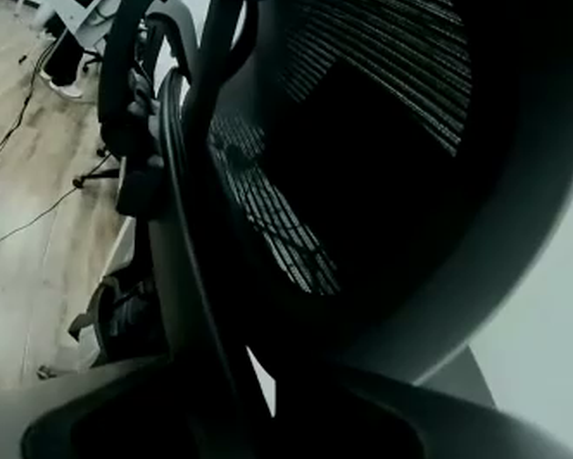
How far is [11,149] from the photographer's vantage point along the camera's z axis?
86.7 centimetres

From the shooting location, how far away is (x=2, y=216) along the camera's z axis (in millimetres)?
688

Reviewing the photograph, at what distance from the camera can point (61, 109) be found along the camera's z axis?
130.9 centimetres

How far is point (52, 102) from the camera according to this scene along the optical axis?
1.281 meters

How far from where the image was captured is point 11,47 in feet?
4.073

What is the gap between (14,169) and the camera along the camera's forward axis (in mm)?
834

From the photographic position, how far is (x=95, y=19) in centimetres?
15.7

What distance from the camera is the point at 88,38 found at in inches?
6.49

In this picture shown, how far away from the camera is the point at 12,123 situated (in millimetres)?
945
